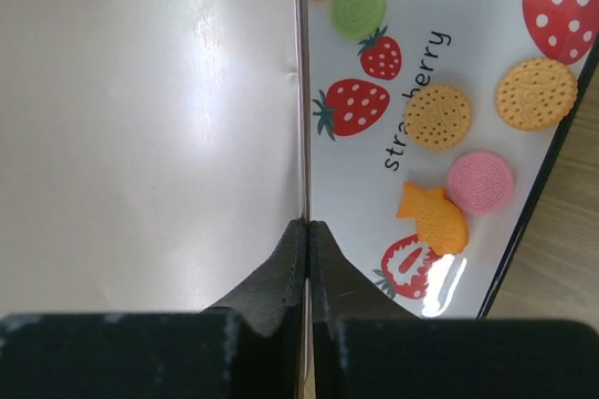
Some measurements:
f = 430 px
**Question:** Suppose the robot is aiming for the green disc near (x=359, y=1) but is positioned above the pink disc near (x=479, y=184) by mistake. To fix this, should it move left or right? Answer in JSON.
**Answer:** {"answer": "left"}

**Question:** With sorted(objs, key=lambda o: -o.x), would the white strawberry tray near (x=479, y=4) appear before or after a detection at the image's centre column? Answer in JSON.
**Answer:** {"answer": "before"}

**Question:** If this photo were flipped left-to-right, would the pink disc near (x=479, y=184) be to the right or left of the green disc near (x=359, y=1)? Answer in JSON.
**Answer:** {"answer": "left"}

